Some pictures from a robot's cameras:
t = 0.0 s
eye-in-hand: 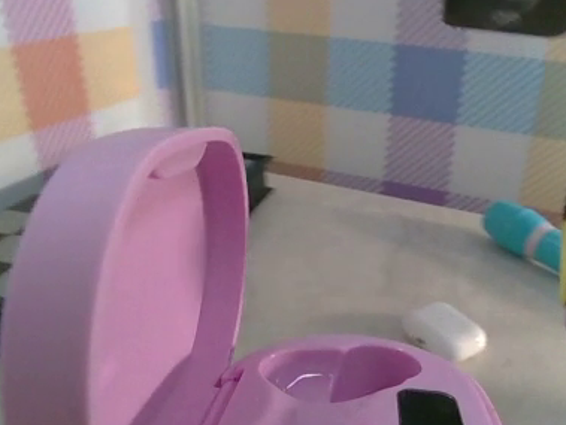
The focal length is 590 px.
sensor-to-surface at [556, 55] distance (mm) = 631
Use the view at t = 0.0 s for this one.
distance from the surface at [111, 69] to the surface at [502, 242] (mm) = 503
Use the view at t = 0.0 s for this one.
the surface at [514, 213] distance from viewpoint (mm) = 552
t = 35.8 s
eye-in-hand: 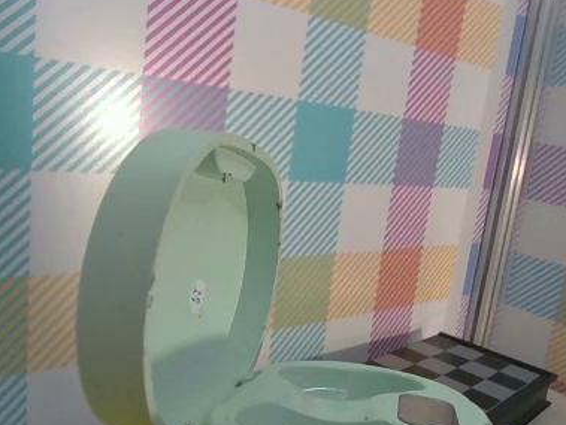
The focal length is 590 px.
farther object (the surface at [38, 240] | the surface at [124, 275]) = surface at [38, 240]
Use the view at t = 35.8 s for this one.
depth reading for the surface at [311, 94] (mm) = 654
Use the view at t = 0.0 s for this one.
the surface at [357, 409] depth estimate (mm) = 74
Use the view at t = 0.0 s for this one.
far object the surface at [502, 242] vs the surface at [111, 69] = surface at [111, 69]
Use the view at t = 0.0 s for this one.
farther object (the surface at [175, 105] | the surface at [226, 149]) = surface at [175, 105]
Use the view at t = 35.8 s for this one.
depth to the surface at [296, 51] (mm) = 631
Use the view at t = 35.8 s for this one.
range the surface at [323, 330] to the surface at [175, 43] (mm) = 385
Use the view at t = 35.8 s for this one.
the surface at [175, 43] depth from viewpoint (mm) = 547
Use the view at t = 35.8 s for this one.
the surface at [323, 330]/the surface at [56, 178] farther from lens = surface at [323, 330]
